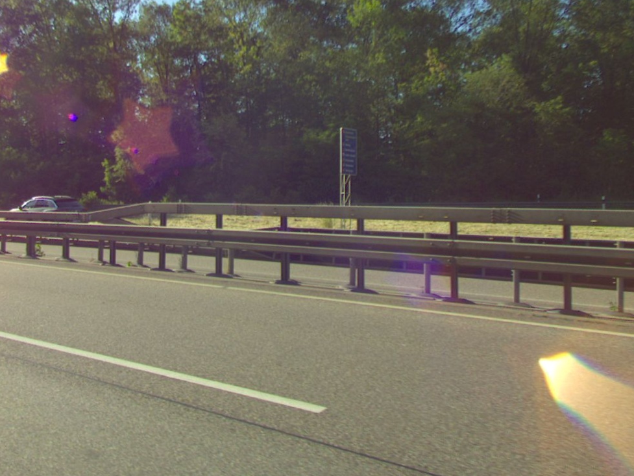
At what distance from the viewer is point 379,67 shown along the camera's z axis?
66.5 metres

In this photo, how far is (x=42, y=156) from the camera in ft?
234

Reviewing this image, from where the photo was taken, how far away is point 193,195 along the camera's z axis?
54.4 metres

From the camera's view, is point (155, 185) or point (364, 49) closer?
point (155, 185)

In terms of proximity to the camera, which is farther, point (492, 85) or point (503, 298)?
point (492, 85)

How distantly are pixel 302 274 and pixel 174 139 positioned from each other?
4303 cm

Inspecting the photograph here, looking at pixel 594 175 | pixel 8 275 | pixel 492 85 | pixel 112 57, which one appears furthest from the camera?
pixel 112 57

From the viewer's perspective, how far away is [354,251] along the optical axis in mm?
9222

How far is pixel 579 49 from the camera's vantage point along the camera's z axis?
215 ft

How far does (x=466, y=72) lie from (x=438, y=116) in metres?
10.9

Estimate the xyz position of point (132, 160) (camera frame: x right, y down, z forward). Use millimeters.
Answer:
(-15834, -6433, 53790)

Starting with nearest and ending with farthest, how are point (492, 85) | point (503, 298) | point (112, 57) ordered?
point (503, 298) → point (492, 85) → point (112, 57)

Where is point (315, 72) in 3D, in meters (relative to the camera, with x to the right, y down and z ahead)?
(-0.21, -15.05, 60.49)

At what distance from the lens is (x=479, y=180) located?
5157cm

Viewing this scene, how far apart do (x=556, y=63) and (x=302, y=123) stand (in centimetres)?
2775

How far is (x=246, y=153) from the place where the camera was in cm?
5821

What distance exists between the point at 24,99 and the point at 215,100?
2158 cm

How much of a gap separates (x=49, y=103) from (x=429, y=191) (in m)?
42.2

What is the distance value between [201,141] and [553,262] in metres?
48.3

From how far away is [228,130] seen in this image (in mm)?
53741

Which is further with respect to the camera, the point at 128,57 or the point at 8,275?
the point at 128,57

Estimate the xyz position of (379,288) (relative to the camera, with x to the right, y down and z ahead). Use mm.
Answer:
(1146, 914, 13037)

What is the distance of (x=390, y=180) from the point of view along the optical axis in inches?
2146
